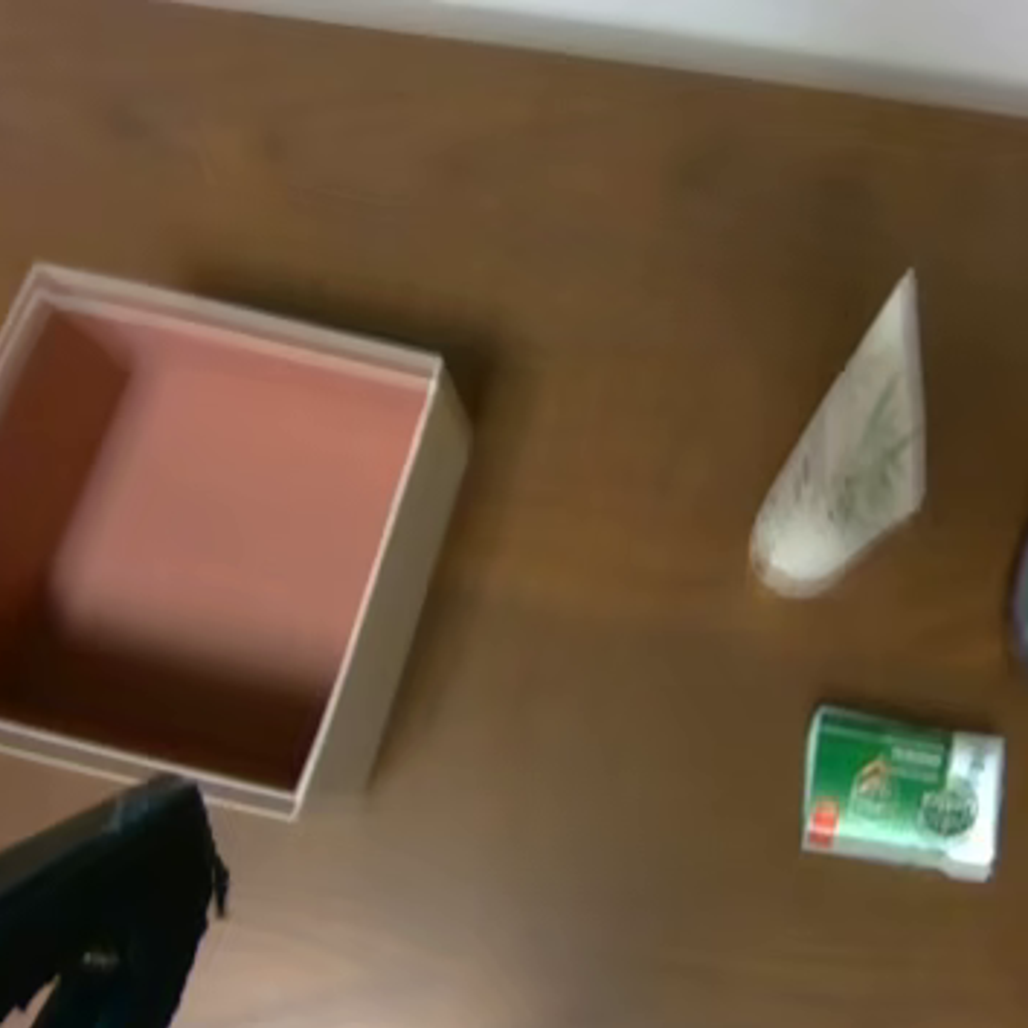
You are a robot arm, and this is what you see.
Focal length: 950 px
[request] Can you estimate how wide the green soap box at column 901, row 794 actually is (cm)?
[reply] 6.0 centimeters
[request] How far is the green soap box at column 901, row 794 from me, looking through this camera (cm)?
[reply] 42.4 centimeters
[request] What does the green soap box at column 901, row 794 measure lengthwise (cm)?
[reply] 8.7 centimeters
